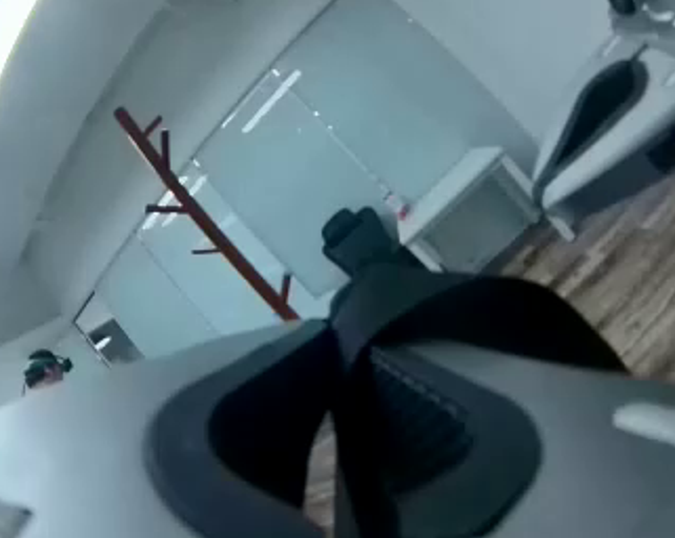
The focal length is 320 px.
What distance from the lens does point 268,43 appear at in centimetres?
211.4

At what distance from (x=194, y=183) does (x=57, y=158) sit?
157.4cm

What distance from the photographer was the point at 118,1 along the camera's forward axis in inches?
58.74

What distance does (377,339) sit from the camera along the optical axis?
0.092 metres

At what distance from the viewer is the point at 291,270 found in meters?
2.793

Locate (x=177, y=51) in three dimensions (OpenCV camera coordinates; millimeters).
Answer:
(-1483, -1893, 2214)

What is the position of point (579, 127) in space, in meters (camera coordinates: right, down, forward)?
(0.144, -0.074, 0.148)

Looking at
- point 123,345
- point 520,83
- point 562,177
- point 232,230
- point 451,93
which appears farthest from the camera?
point 123,345

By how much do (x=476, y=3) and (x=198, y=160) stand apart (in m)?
2.529

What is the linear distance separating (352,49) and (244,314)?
2.557 metres

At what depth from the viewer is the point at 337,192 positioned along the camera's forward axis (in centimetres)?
249.3

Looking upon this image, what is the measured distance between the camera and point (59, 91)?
179.8 cm

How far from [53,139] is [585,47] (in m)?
4.080

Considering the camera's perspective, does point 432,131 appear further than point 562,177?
Yes

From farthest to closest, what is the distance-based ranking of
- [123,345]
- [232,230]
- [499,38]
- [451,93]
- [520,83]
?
[123,345] → [232,230] → [451,93] → [520,83] → [499,38]

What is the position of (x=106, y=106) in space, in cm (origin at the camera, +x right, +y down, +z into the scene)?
(-239.0, -151.4, 248.1)

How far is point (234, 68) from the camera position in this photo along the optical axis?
222.5cm

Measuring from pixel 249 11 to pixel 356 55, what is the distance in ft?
3.428

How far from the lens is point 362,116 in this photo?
2253 mm

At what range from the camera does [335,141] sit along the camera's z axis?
235.1 cm

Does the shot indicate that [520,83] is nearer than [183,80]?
Yes

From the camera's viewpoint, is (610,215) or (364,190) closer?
(610,215)

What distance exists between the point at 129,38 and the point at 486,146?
3163 millimetres
